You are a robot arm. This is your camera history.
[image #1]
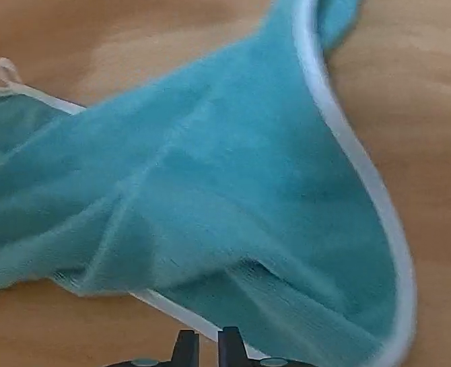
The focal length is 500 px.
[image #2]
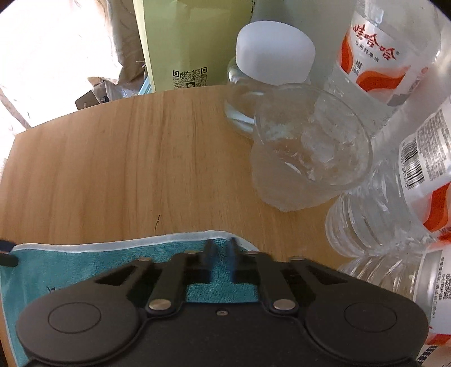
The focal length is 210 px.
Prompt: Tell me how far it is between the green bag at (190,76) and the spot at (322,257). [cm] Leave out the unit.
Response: 27.1

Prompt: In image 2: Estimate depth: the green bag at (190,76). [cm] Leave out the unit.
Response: 25.4

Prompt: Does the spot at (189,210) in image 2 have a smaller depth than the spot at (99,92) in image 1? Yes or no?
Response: yes

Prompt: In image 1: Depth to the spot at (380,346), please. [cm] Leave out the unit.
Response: 19.7

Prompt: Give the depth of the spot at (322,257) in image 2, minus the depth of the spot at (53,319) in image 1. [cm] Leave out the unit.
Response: -12.8

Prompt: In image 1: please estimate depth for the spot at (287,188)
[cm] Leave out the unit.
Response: 24.3

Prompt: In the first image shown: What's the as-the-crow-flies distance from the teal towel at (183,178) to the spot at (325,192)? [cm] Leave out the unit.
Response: 7.3

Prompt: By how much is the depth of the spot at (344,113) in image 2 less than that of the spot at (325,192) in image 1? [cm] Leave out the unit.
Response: 11.8

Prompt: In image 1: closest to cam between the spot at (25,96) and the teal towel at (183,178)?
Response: teal towel at (183,178)

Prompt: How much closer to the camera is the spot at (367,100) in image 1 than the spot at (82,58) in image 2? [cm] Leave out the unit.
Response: 20.7

